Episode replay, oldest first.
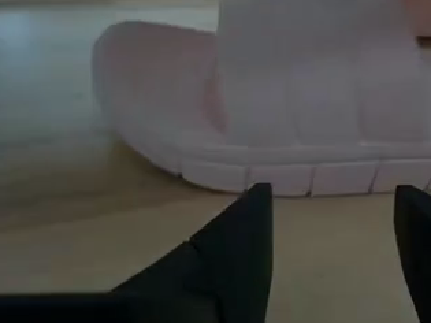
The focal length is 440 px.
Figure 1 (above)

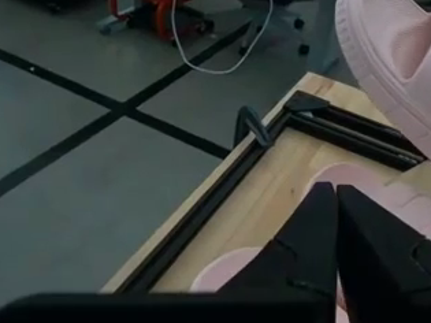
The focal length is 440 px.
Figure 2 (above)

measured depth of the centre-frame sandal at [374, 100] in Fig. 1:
15 centimetres
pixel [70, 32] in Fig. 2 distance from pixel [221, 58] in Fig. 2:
89 centimetres
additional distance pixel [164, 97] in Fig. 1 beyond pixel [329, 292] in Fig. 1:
5 centimetres
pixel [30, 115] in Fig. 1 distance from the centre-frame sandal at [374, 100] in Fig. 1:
15 centimetres
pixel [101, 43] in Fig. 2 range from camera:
265 centimetres
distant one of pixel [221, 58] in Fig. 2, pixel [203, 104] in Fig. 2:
pixel [221, 58] in Fig. 2
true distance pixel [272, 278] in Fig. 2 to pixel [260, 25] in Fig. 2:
274 centimetres
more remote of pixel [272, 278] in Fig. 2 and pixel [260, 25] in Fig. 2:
pixel [260, 25] in Fig. 2
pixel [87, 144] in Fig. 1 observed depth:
20 centimetres
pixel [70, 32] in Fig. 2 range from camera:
272 centimetres
